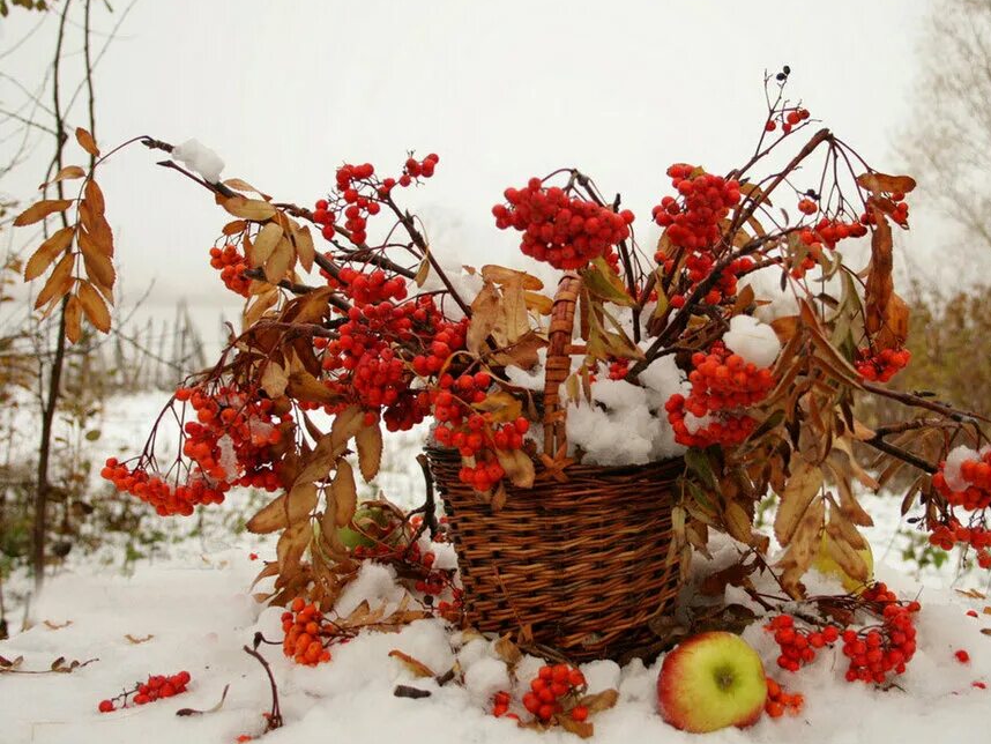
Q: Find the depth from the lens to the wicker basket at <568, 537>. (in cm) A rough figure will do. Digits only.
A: 77
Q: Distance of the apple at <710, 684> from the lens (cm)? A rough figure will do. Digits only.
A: 73
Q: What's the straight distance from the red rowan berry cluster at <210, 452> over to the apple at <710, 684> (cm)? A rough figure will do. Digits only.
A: 37
